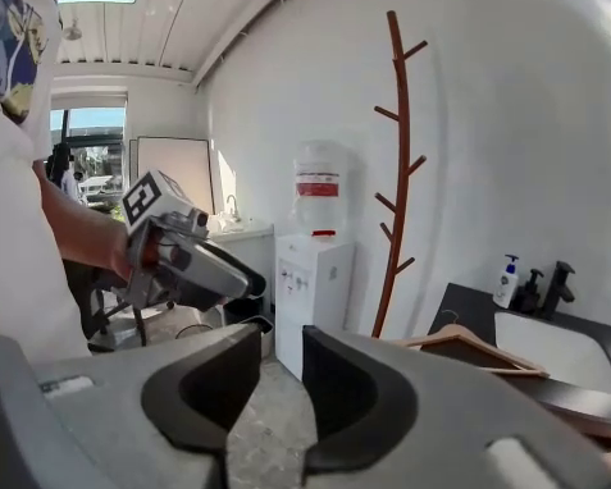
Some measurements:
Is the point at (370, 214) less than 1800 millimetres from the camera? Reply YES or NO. YES
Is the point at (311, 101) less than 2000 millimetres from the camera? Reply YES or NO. YES
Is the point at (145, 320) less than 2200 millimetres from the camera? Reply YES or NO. YES
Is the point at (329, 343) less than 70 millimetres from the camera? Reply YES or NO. NO
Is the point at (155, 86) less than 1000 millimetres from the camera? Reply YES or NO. NO
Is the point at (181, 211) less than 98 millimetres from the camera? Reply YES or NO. NO
